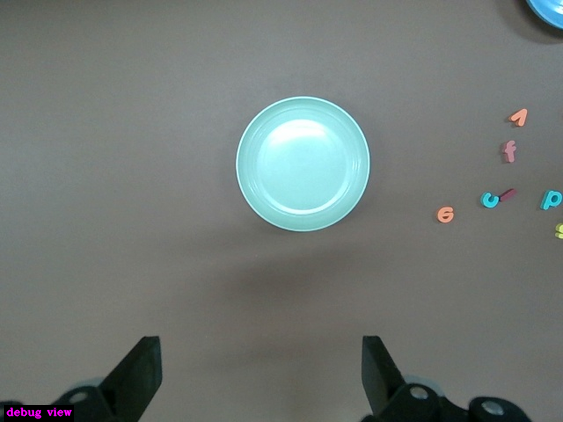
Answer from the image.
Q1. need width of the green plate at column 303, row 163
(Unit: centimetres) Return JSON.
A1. {"value_cm": 19.7}

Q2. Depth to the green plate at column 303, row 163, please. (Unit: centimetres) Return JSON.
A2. {"value_cm": 51.9}

